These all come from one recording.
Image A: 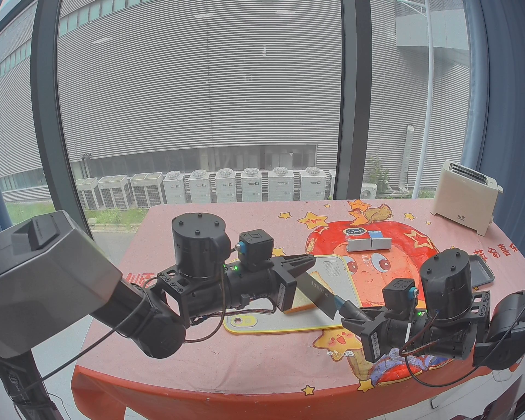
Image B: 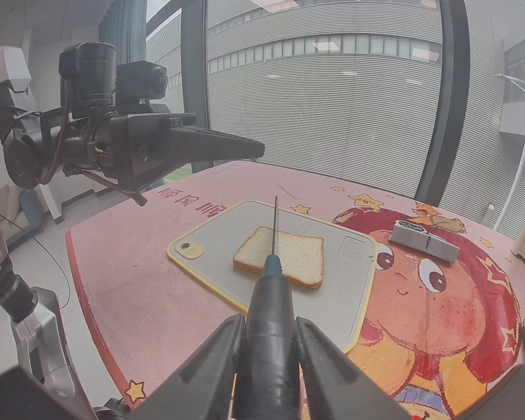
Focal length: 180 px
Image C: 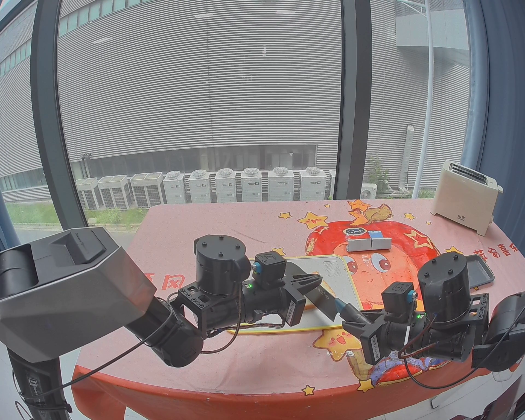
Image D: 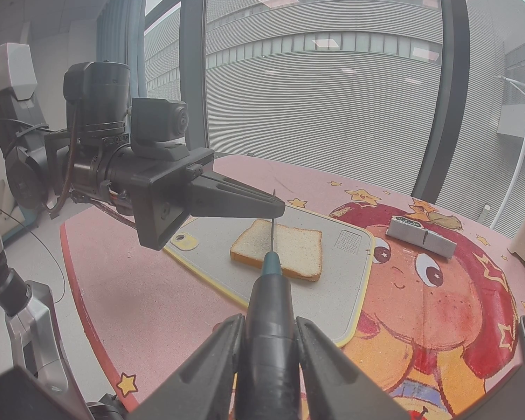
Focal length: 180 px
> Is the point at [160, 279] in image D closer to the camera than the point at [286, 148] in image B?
Yes.
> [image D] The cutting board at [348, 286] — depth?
Roughly 169 millimeters.
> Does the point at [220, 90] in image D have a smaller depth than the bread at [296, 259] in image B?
No.
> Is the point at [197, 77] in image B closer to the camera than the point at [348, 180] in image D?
No.
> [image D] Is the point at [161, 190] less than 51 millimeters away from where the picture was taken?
No.
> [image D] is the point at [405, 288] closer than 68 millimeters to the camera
No.
